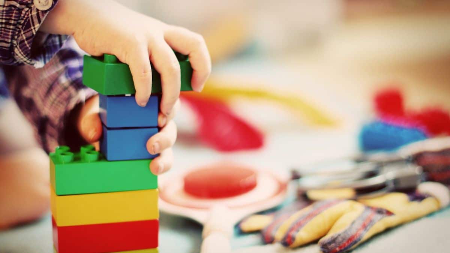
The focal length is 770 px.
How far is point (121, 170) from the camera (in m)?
0.464
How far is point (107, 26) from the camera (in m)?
0.464
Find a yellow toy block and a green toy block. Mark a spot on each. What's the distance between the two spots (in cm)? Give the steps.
Yellow toy block: at (104, 207), depth: about 46.6 cm
Green toy block: at (121, 75), depth: about 45.0 cm
Difference in the image plane: about 7.9 cm
Depth difference = 46.6 - 45.0 = 1.6 cm
Straight-line distance = sqrt(difference in the image plane^2 + depth difference^2) = sqrt(7.9^2 + 1.6^2) = 8.1 cm
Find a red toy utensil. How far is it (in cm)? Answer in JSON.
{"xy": [222, 125], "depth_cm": 76.3}
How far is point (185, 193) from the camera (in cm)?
57.6
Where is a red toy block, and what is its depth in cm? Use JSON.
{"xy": [105, 237], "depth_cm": 47.0}
